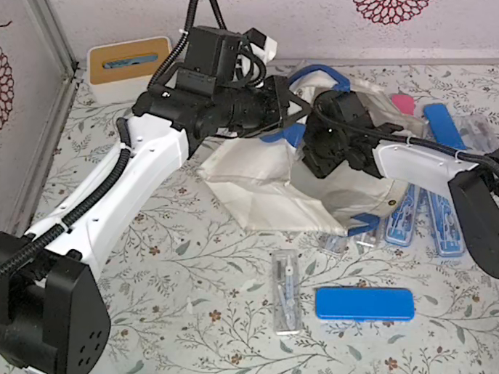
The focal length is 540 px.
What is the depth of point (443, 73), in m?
1.226
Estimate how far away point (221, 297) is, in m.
0.902
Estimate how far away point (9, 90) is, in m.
1.048
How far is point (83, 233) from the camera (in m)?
0.469
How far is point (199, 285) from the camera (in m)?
0.915
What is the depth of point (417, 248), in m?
0.954
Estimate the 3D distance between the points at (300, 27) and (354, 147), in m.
0.471
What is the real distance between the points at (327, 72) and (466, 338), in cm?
47.8
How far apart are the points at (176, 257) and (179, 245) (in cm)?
2.0
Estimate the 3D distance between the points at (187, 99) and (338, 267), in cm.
47.2
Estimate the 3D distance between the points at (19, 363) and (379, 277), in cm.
58.5
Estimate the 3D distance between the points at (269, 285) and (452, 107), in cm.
54.9
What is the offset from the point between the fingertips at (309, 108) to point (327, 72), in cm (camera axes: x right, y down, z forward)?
2.9, -5.8, 4.9
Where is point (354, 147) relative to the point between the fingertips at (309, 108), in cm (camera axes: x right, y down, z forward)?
6.9, 6.0, 1.1
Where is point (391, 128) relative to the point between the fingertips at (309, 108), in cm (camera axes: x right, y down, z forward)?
12.4, 3.0, 0.2
